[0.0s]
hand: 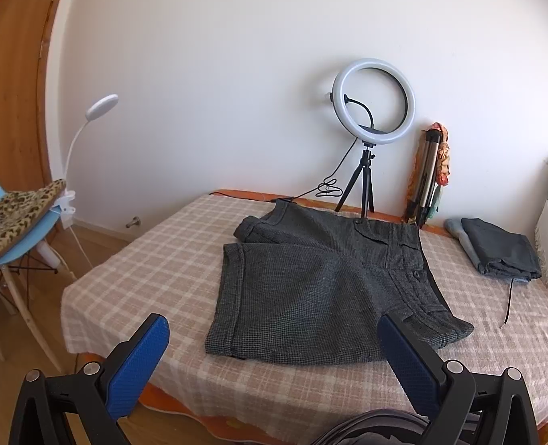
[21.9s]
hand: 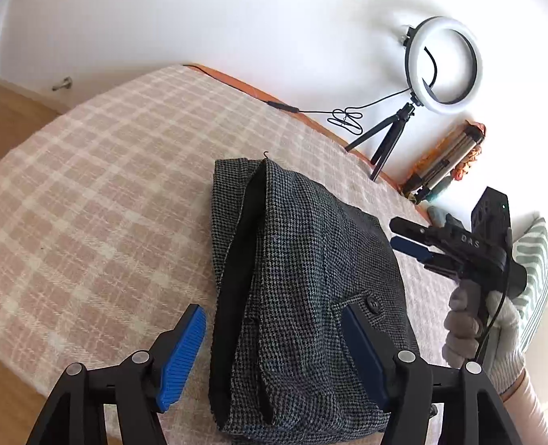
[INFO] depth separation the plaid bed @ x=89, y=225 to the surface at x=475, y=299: 3 cm
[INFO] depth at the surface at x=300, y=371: 12 cm
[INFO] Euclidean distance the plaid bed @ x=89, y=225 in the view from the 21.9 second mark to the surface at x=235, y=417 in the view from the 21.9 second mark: 16 cm
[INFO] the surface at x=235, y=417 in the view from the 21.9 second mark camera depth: 10 cm
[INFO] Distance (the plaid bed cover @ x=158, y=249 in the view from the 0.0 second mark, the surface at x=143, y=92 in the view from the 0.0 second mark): 72 cm
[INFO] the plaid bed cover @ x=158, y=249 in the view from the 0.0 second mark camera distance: 46 cm
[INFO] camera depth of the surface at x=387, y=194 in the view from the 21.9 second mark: 51 cm
